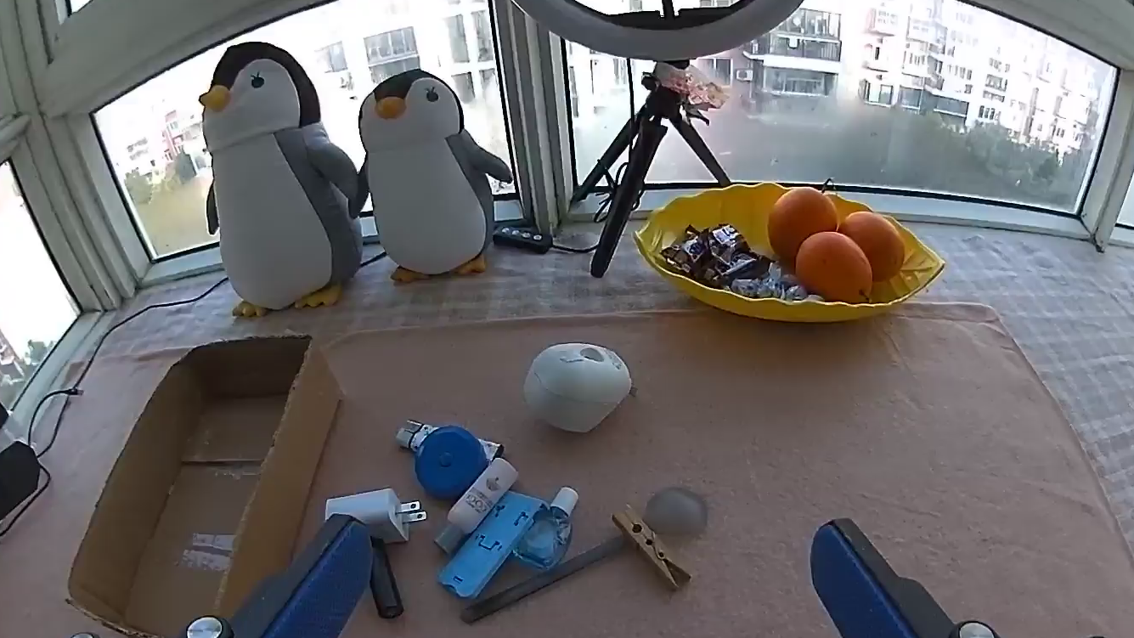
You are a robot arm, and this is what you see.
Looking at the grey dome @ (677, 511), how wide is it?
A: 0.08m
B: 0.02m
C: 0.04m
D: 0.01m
C
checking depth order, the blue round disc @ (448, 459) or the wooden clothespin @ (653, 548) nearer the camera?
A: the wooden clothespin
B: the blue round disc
A
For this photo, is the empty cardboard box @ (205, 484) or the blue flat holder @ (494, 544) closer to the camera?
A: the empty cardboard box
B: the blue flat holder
B
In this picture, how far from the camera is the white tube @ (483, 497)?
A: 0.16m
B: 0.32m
B
